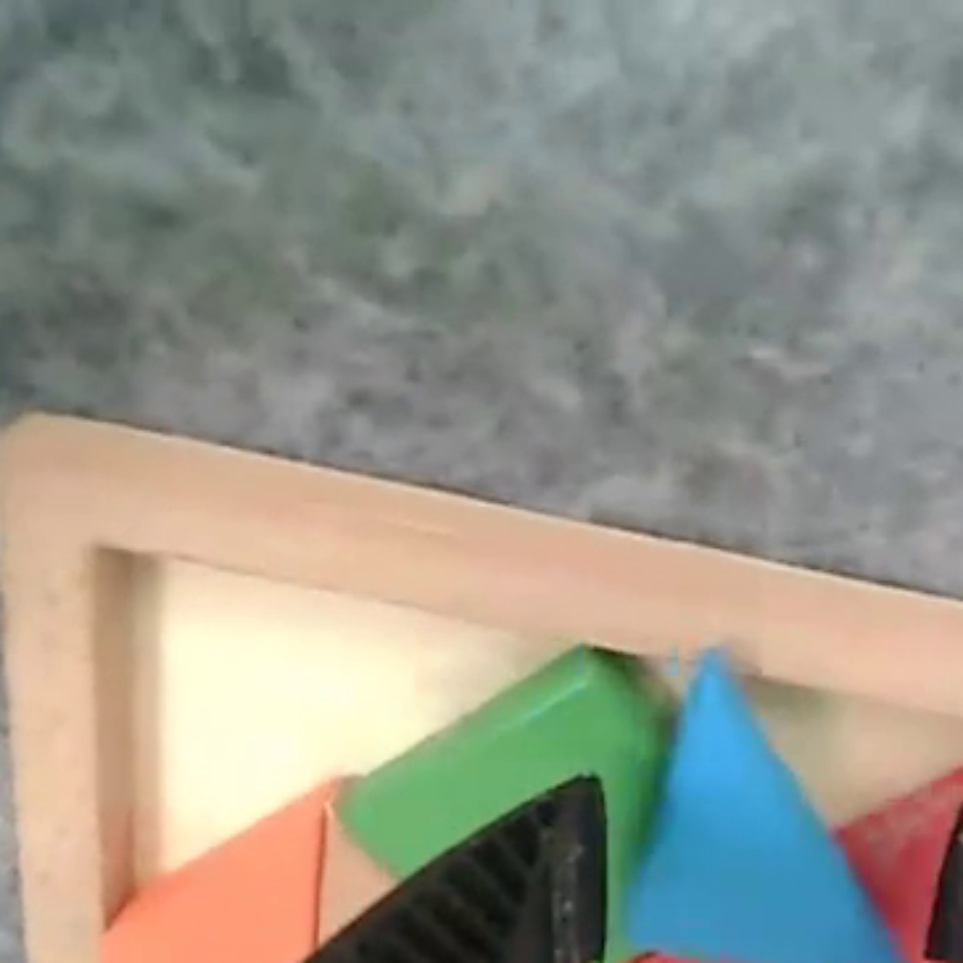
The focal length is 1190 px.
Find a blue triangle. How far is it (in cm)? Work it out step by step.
Position in the image: (745, 885)
Edge pixels: (632, 936), (818, 821)
Size in the image = √((818 - 632)² + (936 - 821)²) = 219 px
True size ≈ 2.5 cm
Distance = focal length · true size / size in the image = 1190 · 2.5 / 219 = 13.6 cm
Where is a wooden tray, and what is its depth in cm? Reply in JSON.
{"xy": [199, 592], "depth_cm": 13.2}
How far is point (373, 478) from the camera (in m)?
0.12
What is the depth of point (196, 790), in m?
0.14
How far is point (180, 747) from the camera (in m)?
0.14
